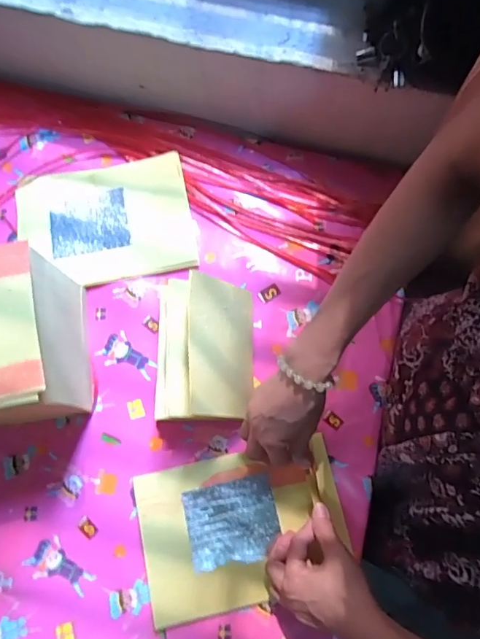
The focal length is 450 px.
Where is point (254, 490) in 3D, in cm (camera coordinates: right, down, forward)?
(1.8, 20.0, 52.9)

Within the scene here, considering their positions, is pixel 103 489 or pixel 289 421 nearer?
pixel 289 421

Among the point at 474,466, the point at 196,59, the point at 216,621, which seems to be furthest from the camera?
the point at 196,59

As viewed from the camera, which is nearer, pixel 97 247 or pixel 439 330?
pixel 439 330

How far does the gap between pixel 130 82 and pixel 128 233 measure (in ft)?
0.692

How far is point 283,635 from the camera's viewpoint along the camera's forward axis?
1.591 feet

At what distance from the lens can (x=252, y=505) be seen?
1.712 feet

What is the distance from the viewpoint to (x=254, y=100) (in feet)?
1.988

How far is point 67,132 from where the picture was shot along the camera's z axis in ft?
2.192

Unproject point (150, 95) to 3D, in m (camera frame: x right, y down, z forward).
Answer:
(-0.126, -0.316, 0.647)

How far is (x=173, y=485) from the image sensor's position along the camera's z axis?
1.746 feet

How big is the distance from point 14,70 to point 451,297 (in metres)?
0.673

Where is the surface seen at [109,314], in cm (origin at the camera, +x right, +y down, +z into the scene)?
(-16.9, -0.7, 59.4)

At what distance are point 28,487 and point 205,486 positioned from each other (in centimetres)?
21.0

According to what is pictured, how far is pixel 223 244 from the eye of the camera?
61.7cm

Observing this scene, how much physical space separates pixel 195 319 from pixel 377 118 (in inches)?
13.48

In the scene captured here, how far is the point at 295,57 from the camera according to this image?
53.2cm

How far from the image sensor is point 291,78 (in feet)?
1.814

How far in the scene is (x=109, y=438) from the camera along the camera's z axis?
55.0 centimetres

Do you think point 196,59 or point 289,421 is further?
point 196,59

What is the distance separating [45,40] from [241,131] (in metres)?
0.280

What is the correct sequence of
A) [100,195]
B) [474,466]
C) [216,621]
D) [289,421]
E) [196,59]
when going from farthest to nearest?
1. [100,195]
2. [196,59]
3. [216,621]
4. [289,421]
5. [474,466]

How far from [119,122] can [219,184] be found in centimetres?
17.6
